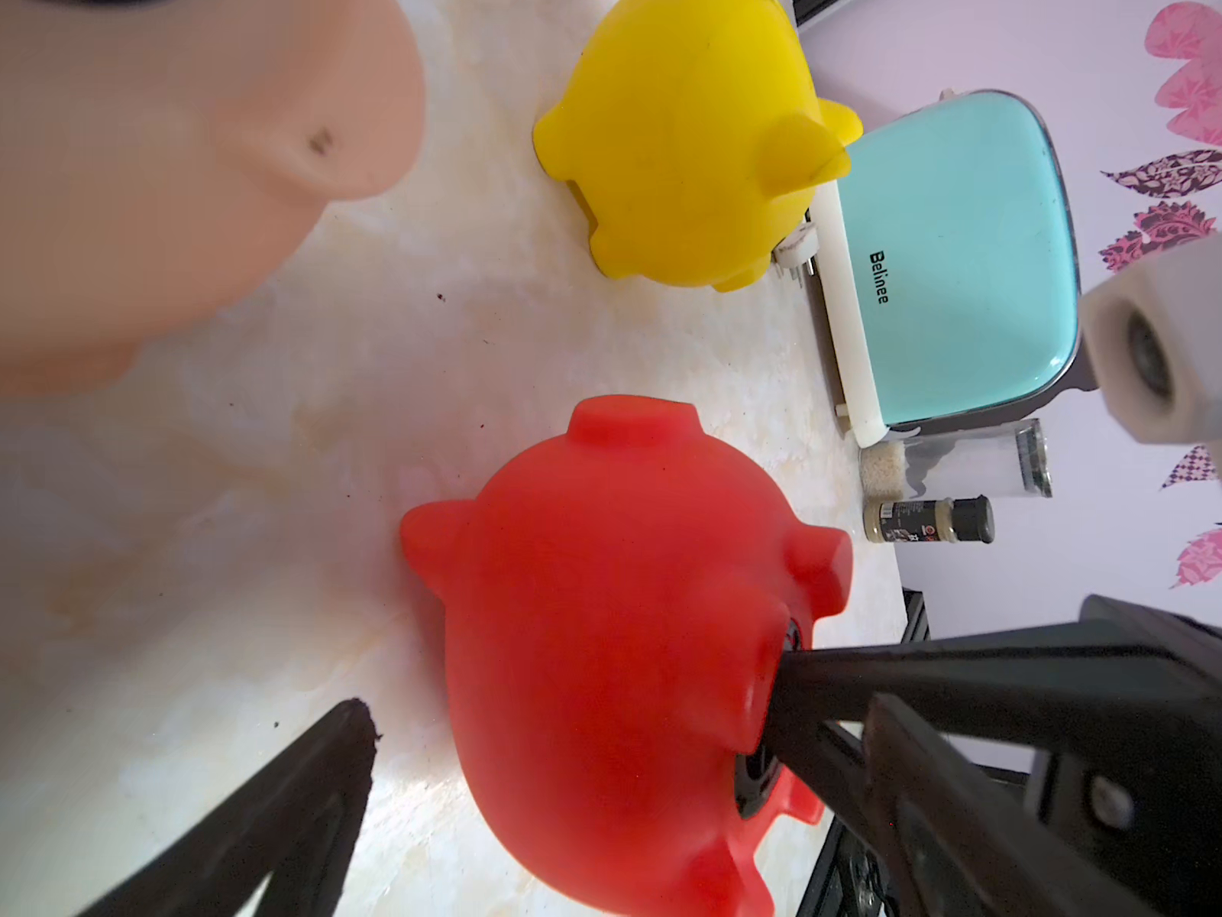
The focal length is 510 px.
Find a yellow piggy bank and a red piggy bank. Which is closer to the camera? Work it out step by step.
Yellow piggy bank: at (691, 135), depth ≈ 18.9 cm
Red piggy bank: at (630, 575), depth ≈ 10.5 cm
Comparison: 10.5 < 18.9
Answer: red piggy bank
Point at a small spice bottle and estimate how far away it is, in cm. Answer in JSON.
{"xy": [910, 520], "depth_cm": 49.9}
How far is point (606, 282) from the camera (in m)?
0.252
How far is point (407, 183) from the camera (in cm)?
17.4
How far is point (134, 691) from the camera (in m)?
0.107
